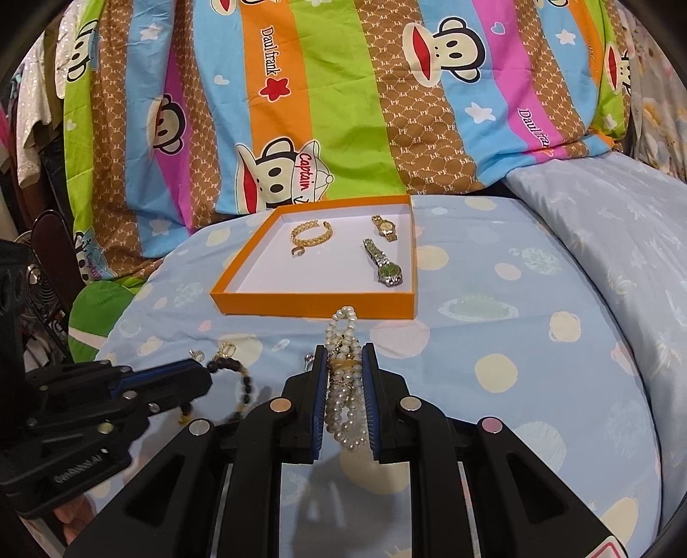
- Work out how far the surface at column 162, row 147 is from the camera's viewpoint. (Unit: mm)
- 518 millimetres
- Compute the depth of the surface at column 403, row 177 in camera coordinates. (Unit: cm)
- 44.3 centimetres
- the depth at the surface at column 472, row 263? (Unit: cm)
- 26.4 centimetres
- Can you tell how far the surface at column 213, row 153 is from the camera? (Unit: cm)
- 53.0 centimetres
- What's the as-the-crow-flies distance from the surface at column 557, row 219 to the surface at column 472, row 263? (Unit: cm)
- 14.7 centimetres
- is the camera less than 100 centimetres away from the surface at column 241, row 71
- yes
